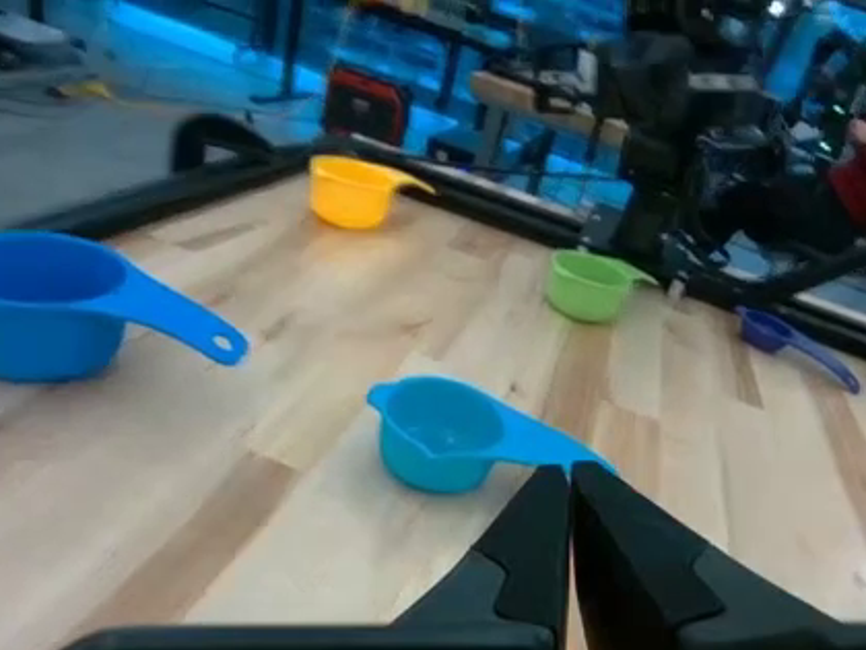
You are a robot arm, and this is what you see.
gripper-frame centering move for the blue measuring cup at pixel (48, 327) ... Left: 21.7 cm, then down: 2.6 cm
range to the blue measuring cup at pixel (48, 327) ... 29.9 cm
